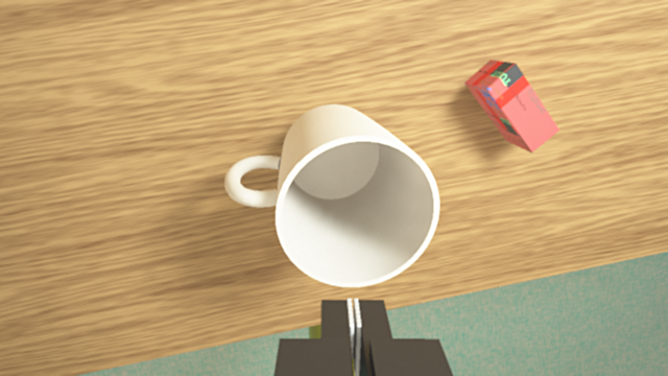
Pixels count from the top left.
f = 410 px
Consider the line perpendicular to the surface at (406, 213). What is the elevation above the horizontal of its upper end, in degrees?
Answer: 2
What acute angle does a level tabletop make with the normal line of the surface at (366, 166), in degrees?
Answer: 90
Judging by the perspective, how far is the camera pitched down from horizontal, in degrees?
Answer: 68
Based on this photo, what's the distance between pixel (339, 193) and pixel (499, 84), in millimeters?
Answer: 157
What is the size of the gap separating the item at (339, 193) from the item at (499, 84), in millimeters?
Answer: 82
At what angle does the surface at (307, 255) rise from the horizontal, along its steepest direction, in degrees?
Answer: 89
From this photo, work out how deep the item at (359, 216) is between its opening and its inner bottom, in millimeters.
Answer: 124
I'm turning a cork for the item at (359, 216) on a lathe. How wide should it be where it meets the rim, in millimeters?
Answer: 90
